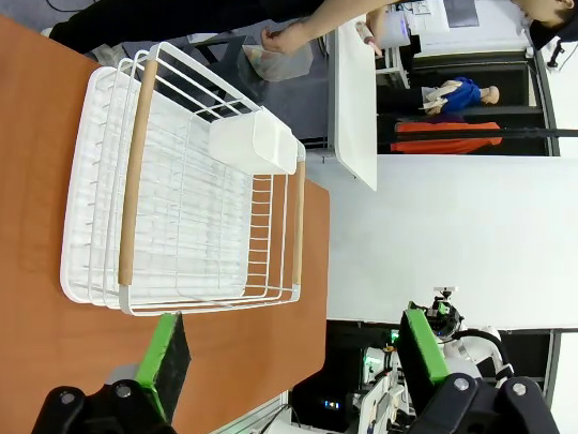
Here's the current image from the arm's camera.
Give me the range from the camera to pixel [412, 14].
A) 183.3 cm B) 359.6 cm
B)
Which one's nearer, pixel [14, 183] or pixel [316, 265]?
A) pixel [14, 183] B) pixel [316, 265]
A)
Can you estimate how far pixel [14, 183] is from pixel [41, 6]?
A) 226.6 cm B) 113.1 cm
B)
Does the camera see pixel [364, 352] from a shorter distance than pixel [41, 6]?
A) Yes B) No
B)
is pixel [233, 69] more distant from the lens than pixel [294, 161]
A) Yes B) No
A)
